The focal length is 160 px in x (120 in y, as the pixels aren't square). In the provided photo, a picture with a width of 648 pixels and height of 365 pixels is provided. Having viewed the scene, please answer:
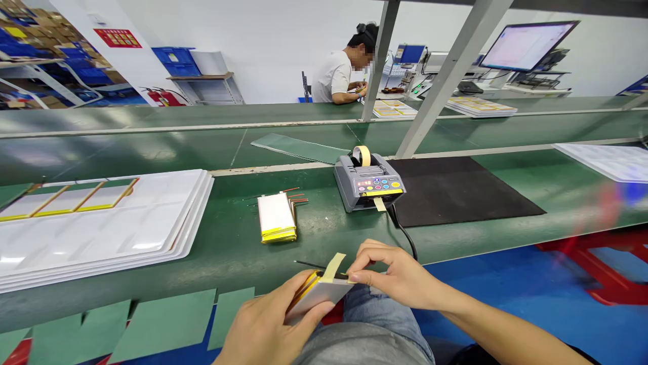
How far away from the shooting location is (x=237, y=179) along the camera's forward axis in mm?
505

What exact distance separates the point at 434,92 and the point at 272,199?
0.527 meters

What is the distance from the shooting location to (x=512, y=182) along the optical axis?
1.745ft

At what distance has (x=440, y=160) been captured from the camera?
0.619 m

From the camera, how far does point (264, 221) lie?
320 millimetres

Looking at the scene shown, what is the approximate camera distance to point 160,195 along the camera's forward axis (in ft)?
1.293

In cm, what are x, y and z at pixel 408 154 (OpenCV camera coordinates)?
(28.4, -13.2, 58.6)

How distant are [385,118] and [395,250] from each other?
1.003m

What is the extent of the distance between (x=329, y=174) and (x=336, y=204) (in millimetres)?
151

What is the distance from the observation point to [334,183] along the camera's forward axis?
50.2cm

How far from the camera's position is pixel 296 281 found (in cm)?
17.1

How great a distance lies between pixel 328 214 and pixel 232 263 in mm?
238

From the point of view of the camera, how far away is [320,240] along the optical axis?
1.185 feet

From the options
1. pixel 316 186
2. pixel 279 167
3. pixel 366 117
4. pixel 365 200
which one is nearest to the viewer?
pixel 365 200

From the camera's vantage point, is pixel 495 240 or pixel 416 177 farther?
pixel 416 177

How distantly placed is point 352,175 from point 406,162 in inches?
14.40

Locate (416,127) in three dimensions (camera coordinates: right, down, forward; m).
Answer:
(0.260, -0.221, 0.485)

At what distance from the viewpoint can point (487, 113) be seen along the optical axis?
1.027 meters

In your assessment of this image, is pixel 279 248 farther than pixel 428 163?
No

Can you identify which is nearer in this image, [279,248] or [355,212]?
[279,248]

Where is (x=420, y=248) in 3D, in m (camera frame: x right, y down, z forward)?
(0.199, 0.198, 0.354)

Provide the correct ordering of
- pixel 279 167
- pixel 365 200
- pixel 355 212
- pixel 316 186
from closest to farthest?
pixel 365 200 < pixel 355 212 < pixel 316 186 < pixel 279 167

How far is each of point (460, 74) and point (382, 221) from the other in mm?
483
